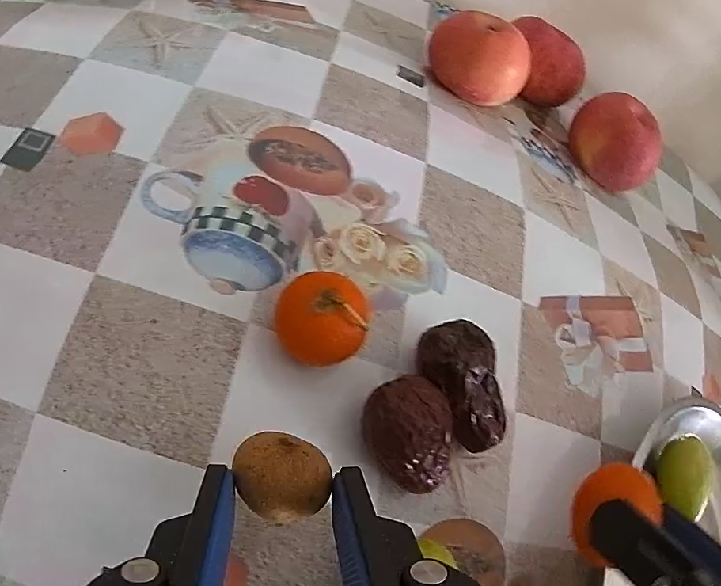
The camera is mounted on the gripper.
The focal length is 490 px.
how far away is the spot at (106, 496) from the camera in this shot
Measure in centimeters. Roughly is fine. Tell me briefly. The spot at (106, 496) sits 14 cm from the camera.
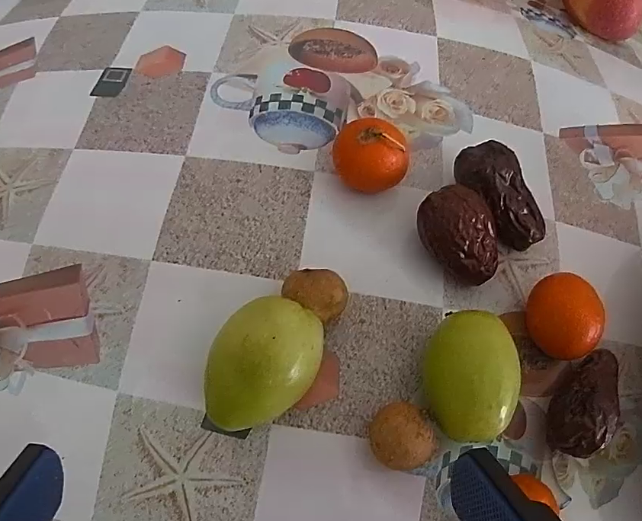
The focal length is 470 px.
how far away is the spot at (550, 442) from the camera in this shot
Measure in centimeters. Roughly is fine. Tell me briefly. The spot at (550, 442) sits 18 cm from the camera.
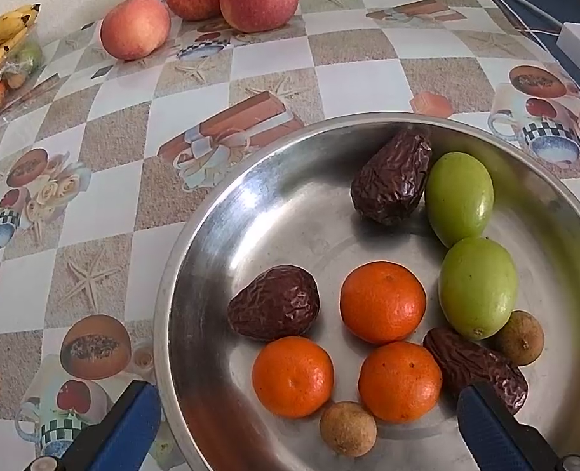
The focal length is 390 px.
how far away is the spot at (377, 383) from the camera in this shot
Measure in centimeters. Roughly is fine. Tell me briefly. The spot at (377, 383) sits 15 cm from the camera.
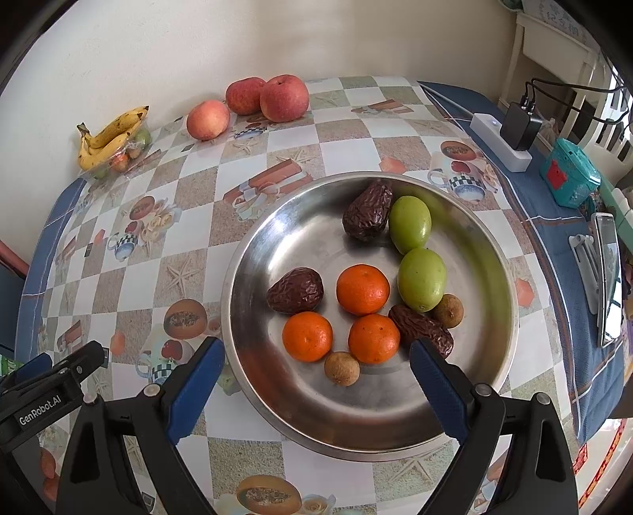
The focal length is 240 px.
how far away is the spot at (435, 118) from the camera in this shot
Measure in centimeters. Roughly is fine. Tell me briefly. The spot at (435, 118) sits 30 cm from the camera.
